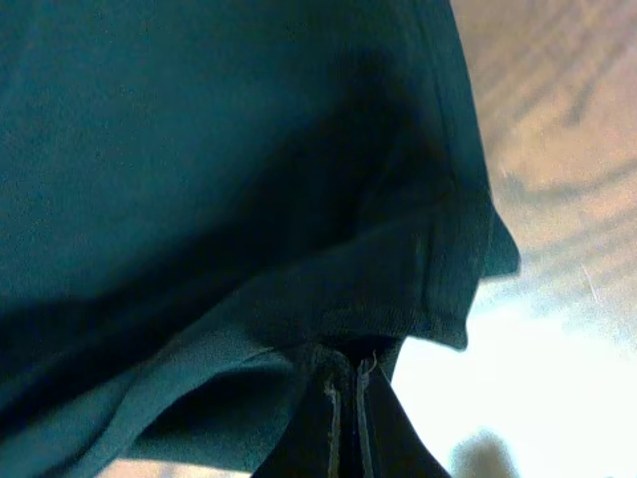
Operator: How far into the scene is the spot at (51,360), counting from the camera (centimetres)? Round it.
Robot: 30
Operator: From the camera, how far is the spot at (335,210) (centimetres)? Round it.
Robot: 26
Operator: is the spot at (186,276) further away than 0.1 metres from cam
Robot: yes
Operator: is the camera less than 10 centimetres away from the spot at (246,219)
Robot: no
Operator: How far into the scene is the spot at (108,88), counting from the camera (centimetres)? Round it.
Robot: 27
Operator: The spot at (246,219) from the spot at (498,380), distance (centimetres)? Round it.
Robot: 18
